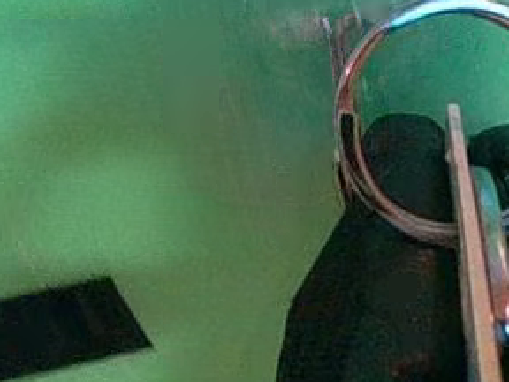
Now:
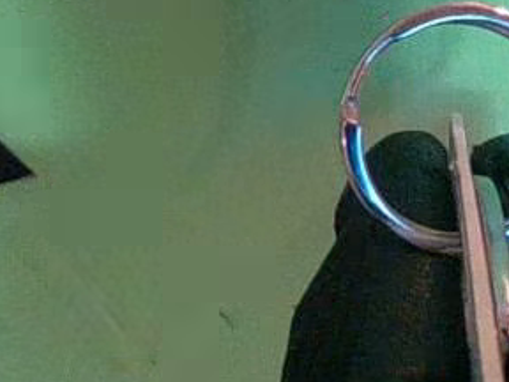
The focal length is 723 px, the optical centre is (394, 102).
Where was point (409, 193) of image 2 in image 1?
on the gripper
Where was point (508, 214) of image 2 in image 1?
on the gripper
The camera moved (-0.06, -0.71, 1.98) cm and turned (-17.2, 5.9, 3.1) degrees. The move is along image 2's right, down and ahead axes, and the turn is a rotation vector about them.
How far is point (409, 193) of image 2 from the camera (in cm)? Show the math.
Same point in image 1: it moves with the camera, so can't triangulate
Estimated depth ~ 8.1 cm
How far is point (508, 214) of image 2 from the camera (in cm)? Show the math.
Same point in image 1: it moves with the camera, so can't triangulate
Estimated depth ~ 7.3 cm
